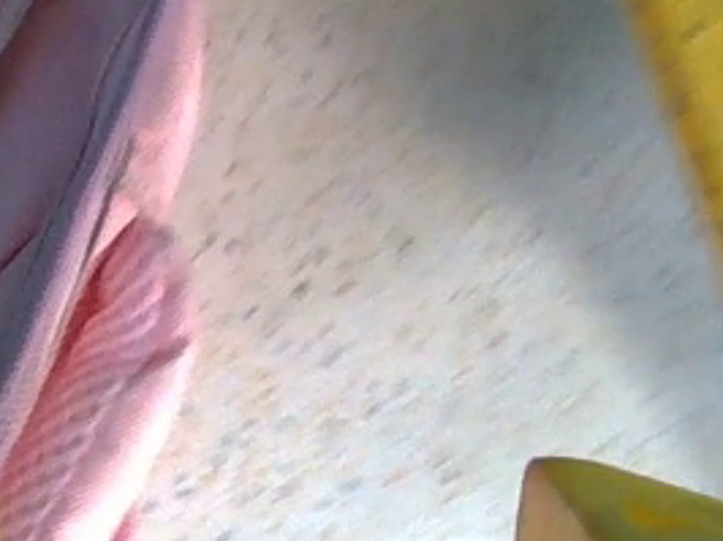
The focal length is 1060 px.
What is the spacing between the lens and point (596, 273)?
308 mm

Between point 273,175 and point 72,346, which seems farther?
point 273,175

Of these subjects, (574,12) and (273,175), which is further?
(574,12)

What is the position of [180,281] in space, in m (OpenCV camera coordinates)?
(-0.032, 0.002, 0.186)

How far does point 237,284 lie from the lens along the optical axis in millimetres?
257

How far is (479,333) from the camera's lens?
288 mm

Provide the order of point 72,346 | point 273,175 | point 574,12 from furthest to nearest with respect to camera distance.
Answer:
point 574,12 → point 273,175 → point 72,346

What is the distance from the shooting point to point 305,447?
26.1 centimetres

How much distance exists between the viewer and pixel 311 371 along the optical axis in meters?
0.264

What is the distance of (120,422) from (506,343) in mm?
137

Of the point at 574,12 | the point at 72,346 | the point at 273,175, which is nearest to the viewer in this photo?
the point at 72,346

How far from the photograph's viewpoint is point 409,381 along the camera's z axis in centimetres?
27.6

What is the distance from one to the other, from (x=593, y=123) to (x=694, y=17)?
13.3cm

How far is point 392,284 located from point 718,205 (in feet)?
0.354

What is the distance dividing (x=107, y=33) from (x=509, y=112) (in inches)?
5.72

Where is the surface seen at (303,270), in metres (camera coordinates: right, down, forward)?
(-0.015, 0.000, 0.265)

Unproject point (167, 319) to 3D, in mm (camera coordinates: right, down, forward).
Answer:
(-34, 8, 185)

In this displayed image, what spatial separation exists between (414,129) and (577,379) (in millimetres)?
81

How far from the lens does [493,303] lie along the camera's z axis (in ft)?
0.954

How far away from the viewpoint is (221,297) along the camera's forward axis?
254 millimetres

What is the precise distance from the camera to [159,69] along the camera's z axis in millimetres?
174

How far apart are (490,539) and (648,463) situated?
5.5cm

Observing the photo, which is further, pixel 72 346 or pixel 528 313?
pixel 528 313
